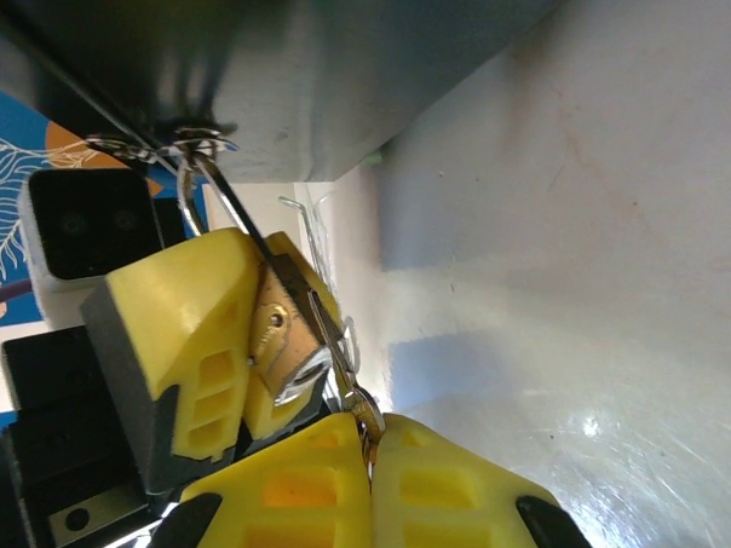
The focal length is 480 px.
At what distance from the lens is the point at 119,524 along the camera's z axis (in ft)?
0.461

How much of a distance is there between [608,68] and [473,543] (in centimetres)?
7.4

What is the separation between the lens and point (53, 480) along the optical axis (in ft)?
0.446

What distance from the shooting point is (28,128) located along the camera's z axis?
2.031ft

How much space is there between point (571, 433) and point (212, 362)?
84 millimetres

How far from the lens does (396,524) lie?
0.191 ft

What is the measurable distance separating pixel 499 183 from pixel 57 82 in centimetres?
9.5

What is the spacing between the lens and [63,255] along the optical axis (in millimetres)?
166

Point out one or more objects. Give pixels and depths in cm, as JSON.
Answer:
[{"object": "key", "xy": [363, 413], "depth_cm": 8.9}, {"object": "padlock", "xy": [281, 330], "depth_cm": 11.0}]

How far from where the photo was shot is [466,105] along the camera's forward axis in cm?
12.7

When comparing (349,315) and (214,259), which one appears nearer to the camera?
(214,259)

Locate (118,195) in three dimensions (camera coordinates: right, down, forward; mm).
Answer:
(-97, -31, 184)

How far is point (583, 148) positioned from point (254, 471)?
77mm

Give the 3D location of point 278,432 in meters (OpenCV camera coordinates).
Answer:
(-0.027, 0.050, 0.150)

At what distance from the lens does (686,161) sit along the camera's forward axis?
6.5cm

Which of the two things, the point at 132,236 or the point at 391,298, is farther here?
the point at 391,298

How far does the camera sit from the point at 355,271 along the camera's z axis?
1.033 feet

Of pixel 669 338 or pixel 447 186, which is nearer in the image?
pixel 669 338
